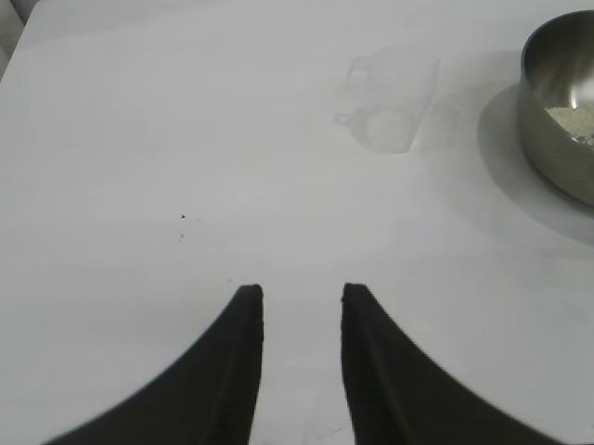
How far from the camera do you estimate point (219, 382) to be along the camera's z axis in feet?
0.25

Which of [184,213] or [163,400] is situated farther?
[184,213]

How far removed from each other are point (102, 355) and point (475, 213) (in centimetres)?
32.1

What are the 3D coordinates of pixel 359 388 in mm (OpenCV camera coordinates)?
(12, 37, 99)

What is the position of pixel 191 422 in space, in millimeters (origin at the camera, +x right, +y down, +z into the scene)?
(-15, 29, 65)

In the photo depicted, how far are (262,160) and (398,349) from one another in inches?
15.11

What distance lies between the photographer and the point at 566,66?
47.9 cm

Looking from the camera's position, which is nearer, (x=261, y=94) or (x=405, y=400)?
(x=405, y=400)

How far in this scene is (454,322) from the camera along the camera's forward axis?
361 millimetres

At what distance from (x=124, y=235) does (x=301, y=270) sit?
6.13 inches

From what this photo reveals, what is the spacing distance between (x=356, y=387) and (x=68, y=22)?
24.65 inches

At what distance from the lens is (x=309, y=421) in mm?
327

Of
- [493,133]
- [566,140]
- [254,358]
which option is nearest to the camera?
[254,358]

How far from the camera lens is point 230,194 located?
0.44m

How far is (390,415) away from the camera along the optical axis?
70 mm

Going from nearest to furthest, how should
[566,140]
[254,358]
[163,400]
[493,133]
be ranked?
[163,400], [254,358], [566,140], [493,133]

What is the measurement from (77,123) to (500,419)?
50.7 cm

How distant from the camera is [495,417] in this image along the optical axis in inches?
2.71

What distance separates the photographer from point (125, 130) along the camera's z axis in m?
0.48

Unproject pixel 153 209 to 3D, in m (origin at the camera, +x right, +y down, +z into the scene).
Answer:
(-0.134, -0.001, 0.430)

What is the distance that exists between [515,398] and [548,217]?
162mm

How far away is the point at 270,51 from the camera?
55.5 centimetres

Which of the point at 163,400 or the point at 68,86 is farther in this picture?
the point at 68,86
